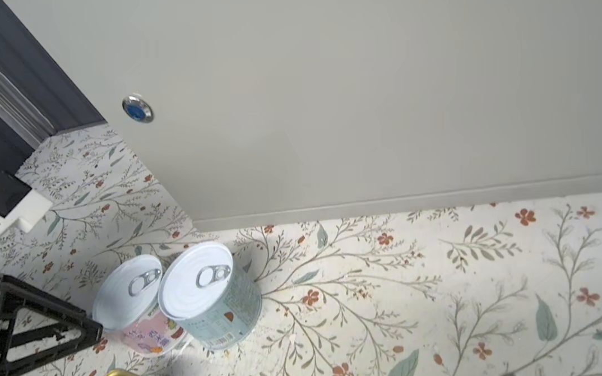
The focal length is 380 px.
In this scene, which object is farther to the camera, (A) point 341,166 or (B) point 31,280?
(B) point 31,280

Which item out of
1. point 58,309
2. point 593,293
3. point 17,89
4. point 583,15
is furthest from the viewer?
point 17,89

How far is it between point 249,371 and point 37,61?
29.94 inches

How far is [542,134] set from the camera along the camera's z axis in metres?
0.291

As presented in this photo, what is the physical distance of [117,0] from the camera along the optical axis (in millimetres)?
277

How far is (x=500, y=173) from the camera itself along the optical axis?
32.7 cm

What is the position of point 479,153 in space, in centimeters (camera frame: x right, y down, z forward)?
(15.3, -2.8, 31.5)

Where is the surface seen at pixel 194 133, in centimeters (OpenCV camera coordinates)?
(-9.9, -4.8, 35.9)

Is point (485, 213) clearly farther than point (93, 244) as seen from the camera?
No

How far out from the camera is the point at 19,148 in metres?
0.872

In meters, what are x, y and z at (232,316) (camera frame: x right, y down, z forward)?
(-0.060, 0.107, 0.339)

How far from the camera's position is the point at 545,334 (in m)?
0.268

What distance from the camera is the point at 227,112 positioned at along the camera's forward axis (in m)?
0.334

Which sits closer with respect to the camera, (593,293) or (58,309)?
(593,293)

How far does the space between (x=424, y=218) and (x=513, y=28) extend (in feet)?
0.602

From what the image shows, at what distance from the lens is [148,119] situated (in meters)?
0.355

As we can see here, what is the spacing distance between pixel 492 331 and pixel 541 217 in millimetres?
111

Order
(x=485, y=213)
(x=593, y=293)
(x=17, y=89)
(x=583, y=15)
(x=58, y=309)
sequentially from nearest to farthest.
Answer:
(x=583, y=15) < (x=593, y=293) < (x=58, y=309) < (x=485, y=213) < (x=17, y=89)

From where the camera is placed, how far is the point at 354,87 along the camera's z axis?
29.2cm

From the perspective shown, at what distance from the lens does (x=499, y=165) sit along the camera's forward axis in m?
0.320

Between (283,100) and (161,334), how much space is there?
9.34 inches

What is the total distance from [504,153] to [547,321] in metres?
0.127

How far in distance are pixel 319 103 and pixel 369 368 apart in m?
0.205
